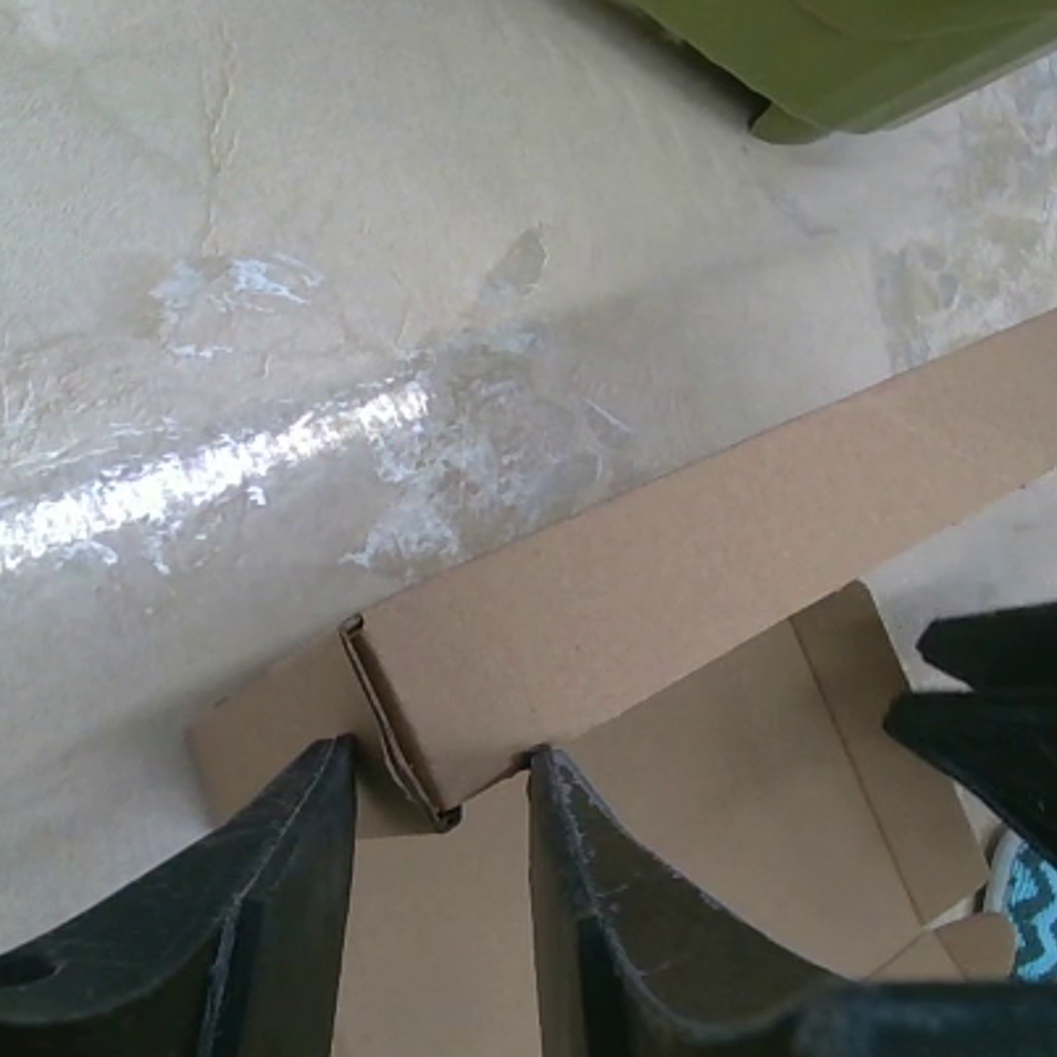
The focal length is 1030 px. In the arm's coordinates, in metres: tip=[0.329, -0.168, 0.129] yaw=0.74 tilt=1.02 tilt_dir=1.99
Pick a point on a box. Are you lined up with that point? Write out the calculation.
Box: pixel (690, 574)
Going straight down, the gripper lands at: (438, 763)
Offset right in the image ≈ 0.038 m
Offset up in the image ≈ 0.029 m
Image right, in the arm's axes = (cos(yaw), sin(yaw)) = (cos(0.74), sin(0.74)) = (0.738, 0.674)
Image up, in the arm's axes = (-sin(yaw), cos(yaw)) = (-0.674, 0.738)
Move = offset right · image right + offset up · image up = 0.038 · (0.738, 0.674) + 0.029 · (-0.674, 0.738) = (0.008, 0.047) m
New position = tip + move = (0.329, -0.168) + (0.008, 0.047) = (0.337, -0.121) m
Distance to move = √(0.008² + 0.047²) = 0.048 m
Lined up (within 0.02 m)? 0.048 ≥ 0.02, so no
